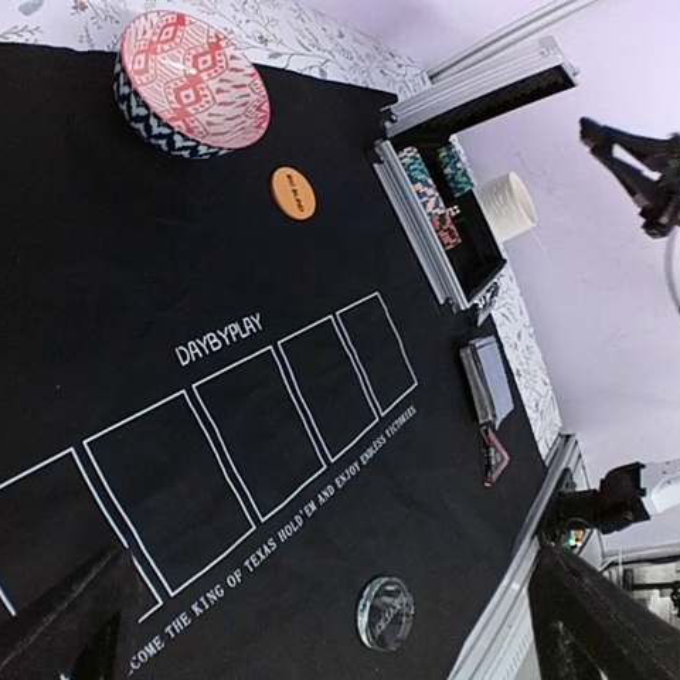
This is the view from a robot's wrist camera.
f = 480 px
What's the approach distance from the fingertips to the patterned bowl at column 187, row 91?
Looks like 30.1 centimeters.
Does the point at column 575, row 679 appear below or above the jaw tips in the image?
The point at column 575, row 679 appears below the jaw tips in the image.
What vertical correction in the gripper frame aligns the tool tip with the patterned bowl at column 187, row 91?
Shift 11.3 centimeters up.
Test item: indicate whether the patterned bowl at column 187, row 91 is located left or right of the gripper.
Going by the photo, left.
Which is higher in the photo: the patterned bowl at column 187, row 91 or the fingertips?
In the photo, the patterned bowl at column 187, row 91 appears higher than the fingertips.
